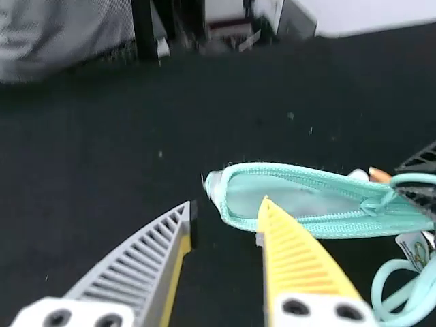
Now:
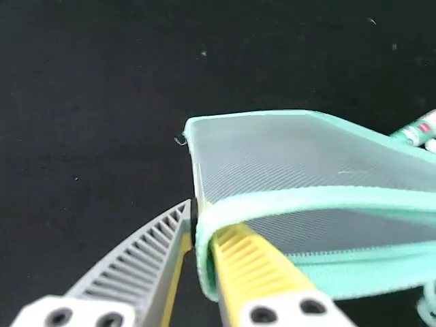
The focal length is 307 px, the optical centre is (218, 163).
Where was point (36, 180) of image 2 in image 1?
[8, 290]
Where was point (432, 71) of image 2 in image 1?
[349, 143]
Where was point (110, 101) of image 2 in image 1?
[80, 207]
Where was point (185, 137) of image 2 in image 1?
hidden
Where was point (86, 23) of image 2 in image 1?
[60, 148]
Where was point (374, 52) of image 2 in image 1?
[299, 137]
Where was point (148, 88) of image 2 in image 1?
[115, 191]
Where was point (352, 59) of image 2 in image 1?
[283, 145]
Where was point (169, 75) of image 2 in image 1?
[133, 178]
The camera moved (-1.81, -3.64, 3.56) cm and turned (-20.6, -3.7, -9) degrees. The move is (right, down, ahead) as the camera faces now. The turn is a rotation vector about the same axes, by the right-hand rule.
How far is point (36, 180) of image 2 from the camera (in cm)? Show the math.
In image 1: (8, 290)
Lens distortion: small
With the camera's turn undone = (8, 290) rotated by (20.6, 3.7, 9) degrees = (40, 142)
Parallax in y = 142 − 180 = -38 px
Pixels from centre = 142 − 163 = -21 px
Depth = (focal length × move down − pixels from centre × move ahead) / parallax = (307 × (-3.64) − (-21) × 3.56) / (-38) = (-1117.48 − (-74.76)) / (-38) = -1042.72 / (-38) = 27.4 cm
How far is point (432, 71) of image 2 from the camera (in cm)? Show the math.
In image 1: (349, 143)
Lens distortion: small
With the camera's turn undone = (349, 143) rotated by (20.6, 3.7, 9) degrees = (396, 48)
Parallax in x = 396 − 432 = -36 px
Pixels from centre = 396 − 218 = 178 px
Depth = (focal length × move right − pixels from centre × move ahead) / parallax = (307 × (-1.81) − 178 × 3.56) / (-36) = (-555.67 − 633.68) / (-36) = -1189.35 / (-36) = 33.0 cm
